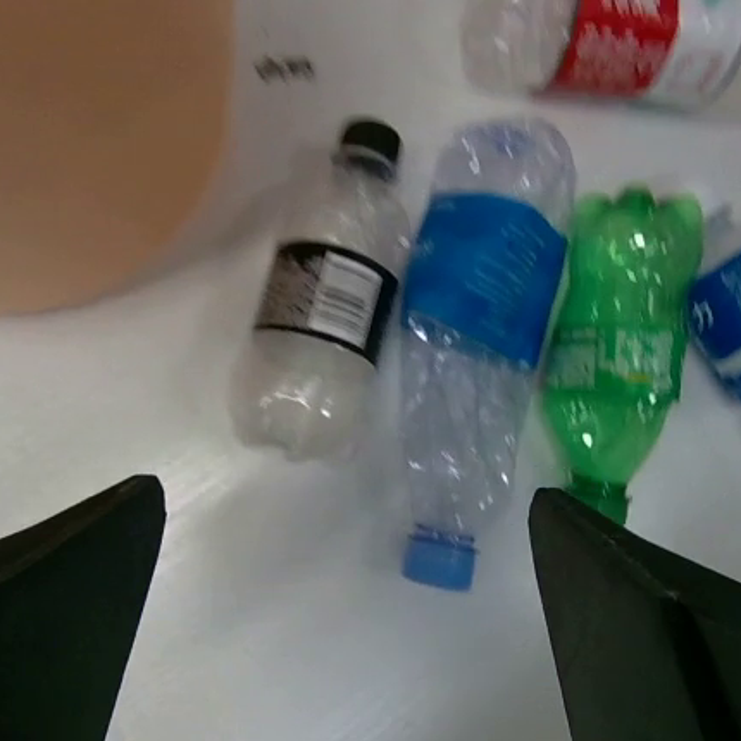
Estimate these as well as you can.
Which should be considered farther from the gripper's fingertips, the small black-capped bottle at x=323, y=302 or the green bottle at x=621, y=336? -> The green bottle
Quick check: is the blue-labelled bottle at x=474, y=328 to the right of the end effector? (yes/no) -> Yes
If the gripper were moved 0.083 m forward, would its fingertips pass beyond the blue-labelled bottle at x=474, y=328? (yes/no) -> No
